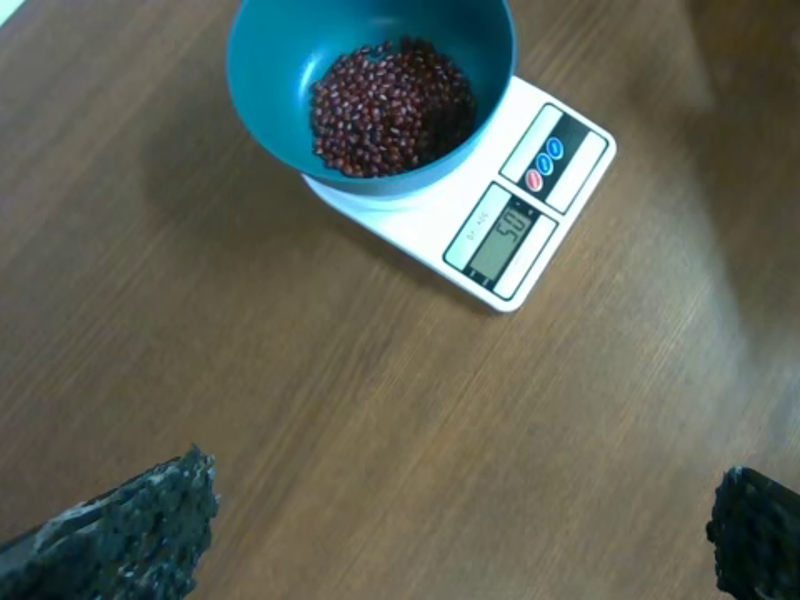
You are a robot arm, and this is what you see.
The blue bowl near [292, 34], relative to the gripper: left side or right side?
left

Would the blue bowl remain out ahead of the end effector after it moves 20 cm forward?
yes

How far do the arm's fingertips sit from the scale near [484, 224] in cm? Round it.
29

Find how much the blue bowl is above or below the end effector axis, per the wrist camera. Give it in cm. Round it. Positive means up.
7

